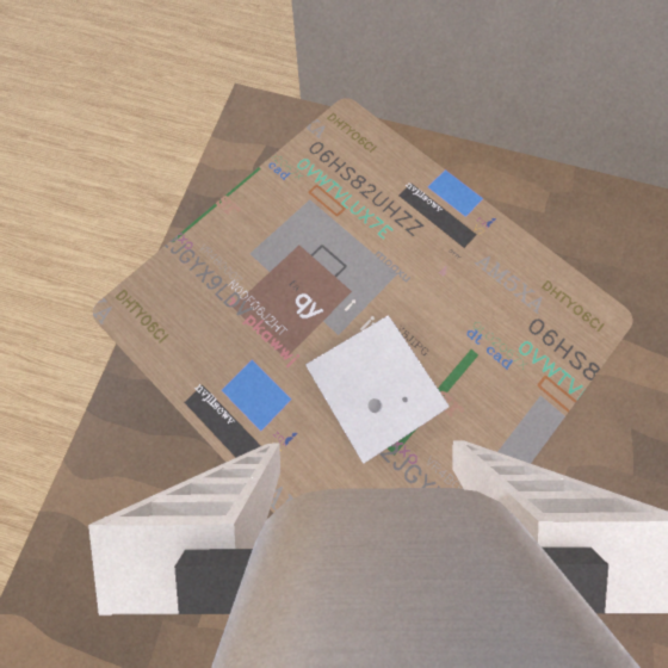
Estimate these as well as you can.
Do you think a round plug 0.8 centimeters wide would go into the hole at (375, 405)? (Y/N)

Y

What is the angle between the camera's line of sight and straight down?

13 degrees

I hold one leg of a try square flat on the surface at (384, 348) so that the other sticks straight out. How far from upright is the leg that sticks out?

0 degrees

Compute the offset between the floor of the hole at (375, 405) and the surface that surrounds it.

0.8 centimeters

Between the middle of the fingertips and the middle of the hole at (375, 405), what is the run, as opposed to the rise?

3.0 centimeters

